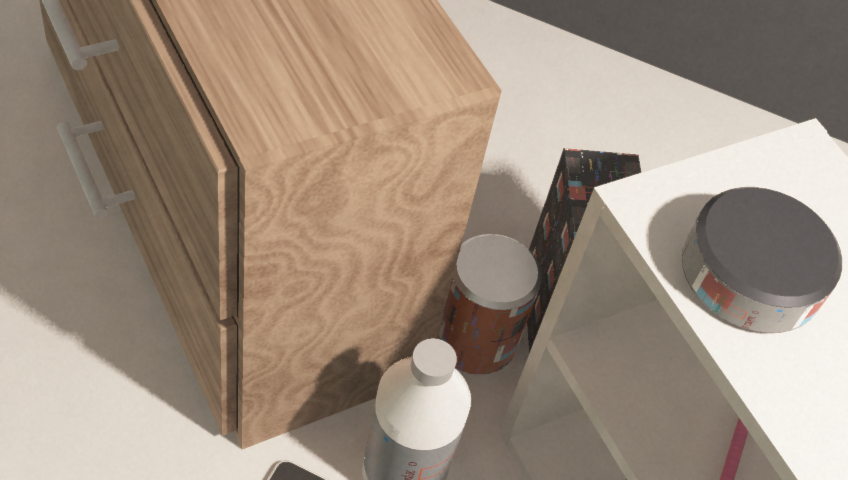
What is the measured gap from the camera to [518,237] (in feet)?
3.55

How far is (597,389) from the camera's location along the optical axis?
0.80 meters

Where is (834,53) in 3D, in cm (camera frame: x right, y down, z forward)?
(40.9, -18.6, 114.7)

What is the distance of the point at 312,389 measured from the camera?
892 millimetres

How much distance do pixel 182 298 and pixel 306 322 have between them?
0.422ft

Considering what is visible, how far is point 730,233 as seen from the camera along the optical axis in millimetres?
648

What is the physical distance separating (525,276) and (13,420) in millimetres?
420

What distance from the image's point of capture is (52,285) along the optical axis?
3.230 feet

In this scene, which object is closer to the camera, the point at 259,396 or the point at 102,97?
the point at 259,396

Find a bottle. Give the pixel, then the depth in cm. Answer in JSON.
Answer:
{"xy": [417, 416], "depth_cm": 79.9}

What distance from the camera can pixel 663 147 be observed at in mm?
1179

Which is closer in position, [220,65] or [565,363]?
[220,65]

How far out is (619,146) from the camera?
117.2 cm

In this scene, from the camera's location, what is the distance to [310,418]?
93.1 cm

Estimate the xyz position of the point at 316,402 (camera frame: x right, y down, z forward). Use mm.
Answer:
(-85, 129, 913)

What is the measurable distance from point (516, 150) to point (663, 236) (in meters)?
0.47

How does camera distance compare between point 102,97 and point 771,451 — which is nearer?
point 771,451

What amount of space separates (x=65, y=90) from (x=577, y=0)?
536 millimetres
